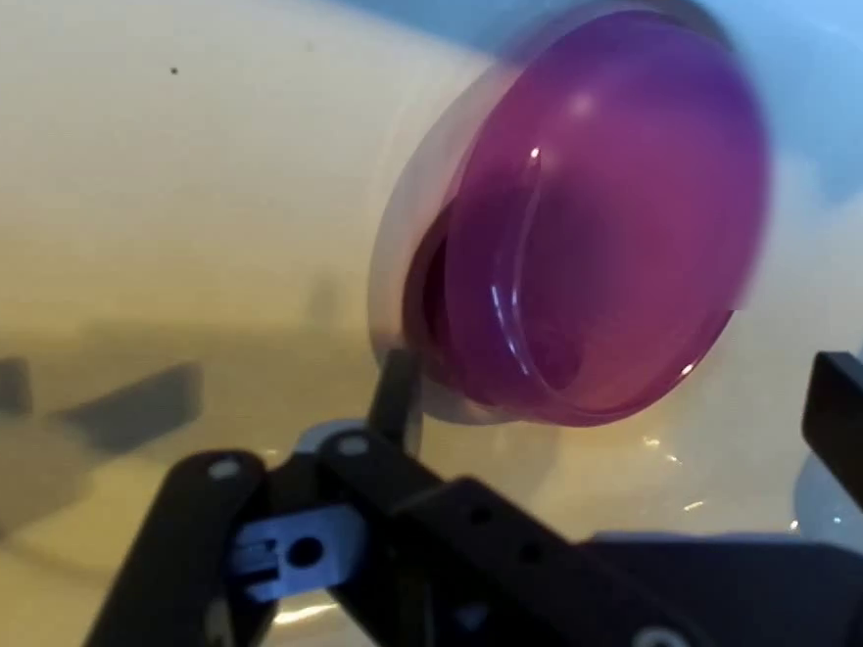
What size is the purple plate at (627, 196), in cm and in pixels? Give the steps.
True size ≈ 17.3 cm
Edge pixels: (511, 412), (698, 33)
Size in pixels = √((698 - 511)² + (412 - 33)²) = 423 px
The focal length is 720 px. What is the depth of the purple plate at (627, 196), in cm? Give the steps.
Distance = focal length × true size / size in pixels = 720 × 17.3 / 423 = 29.4 cm
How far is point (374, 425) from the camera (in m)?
0.12
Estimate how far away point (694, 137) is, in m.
0.30
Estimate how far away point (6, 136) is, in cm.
20.0
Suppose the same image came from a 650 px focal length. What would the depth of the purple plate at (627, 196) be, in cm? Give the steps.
Distance = focal length × true size / size in pixels = 650 × 17.3 / 423 = 26.6 cm
